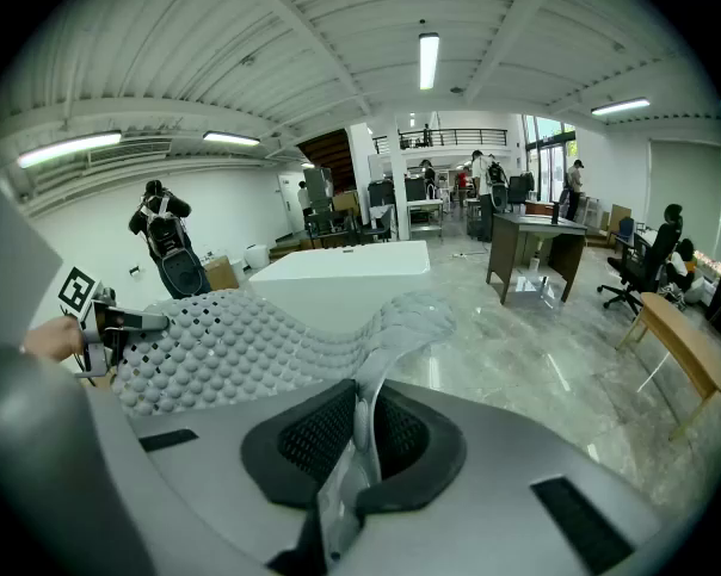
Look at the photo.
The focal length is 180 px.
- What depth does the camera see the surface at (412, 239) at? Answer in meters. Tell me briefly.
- It's about 3.78 metres away.
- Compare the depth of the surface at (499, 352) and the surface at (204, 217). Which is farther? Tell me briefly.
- The farther one is the surface at (204, 217).
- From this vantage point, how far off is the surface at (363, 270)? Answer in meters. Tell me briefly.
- Roughly 1.16 metres from the viewpoint.
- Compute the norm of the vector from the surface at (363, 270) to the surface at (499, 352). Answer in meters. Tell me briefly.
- 1.09 metres
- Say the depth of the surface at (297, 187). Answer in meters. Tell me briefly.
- Around 5.65 metres.
